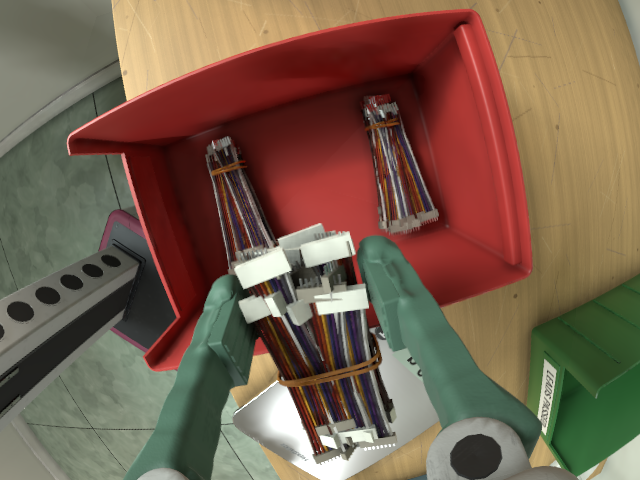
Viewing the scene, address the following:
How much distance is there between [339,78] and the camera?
0.219 metres

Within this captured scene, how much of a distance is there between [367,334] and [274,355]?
0.125 feet

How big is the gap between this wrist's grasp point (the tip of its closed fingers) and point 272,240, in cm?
13.3

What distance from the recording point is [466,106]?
0.180m

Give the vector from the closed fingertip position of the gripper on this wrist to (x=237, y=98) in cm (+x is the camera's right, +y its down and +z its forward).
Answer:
(-4.9, -11.3, 6.5)

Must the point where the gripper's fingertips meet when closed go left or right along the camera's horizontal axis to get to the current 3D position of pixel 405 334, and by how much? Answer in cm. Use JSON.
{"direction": "right", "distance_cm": 3.1}

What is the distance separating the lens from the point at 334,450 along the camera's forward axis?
137 mm

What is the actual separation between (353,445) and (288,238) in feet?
0.335

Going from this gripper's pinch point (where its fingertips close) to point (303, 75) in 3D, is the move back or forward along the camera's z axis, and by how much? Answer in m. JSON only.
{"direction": "forward", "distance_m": 0.057}

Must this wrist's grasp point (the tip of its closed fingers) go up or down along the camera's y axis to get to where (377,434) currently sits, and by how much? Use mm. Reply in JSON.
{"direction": "down", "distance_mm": 70}

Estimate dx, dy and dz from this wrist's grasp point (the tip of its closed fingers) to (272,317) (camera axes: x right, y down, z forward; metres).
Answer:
(-0.012, 0.009, -0.015)

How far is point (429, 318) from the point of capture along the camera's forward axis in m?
0.085

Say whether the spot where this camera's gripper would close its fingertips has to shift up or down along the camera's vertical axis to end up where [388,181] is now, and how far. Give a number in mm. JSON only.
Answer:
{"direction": "up", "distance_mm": 64}

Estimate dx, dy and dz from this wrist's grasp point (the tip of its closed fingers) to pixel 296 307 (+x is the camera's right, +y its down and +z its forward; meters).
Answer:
(-0.003, 0.004, -0.018)

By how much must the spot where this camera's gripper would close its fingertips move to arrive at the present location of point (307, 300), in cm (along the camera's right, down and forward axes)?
(0.1, 0.2, -1.7)

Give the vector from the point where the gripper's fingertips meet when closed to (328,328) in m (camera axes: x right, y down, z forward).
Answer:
(0.009, 0.013, -0.013)

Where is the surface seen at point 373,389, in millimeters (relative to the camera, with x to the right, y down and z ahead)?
(22, 63, 128)

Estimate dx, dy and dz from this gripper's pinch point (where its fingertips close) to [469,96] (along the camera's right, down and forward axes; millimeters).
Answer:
(95, -106, 38)

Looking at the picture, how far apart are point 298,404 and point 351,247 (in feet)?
0.236

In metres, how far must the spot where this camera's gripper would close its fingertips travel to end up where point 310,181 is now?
0.150
